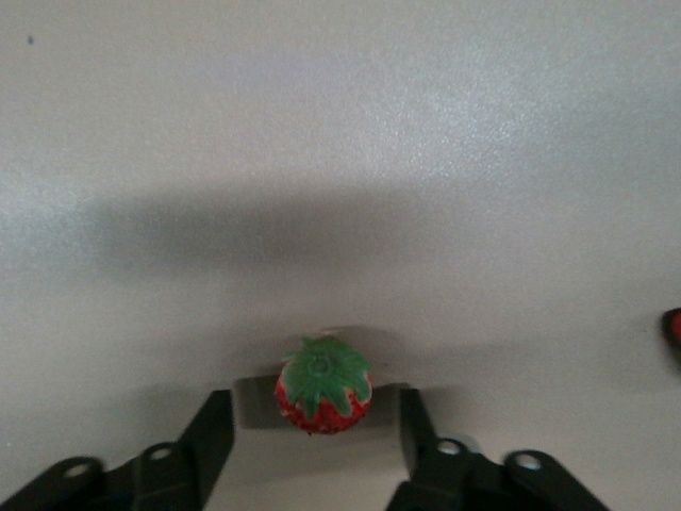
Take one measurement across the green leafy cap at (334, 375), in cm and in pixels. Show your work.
Real span ≈ 2.8 cm
Endpoints: (282, 380), (366, 373)
Span in the image = √((366 - 282)² + (380 - 373)²) = 84 px
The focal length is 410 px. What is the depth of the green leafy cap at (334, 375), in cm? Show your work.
Depth = focal length · real span / span in the image = 410 · 2.8 / 84 = 13.7 cm
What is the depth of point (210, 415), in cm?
13.7
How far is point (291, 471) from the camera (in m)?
0.161
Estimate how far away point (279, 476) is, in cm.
16.2
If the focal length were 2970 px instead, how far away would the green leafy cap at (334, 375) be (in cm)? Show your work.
Depth = focal length · real span / span in the image = 2970 · 2.8 / 84 = 99.0 cm
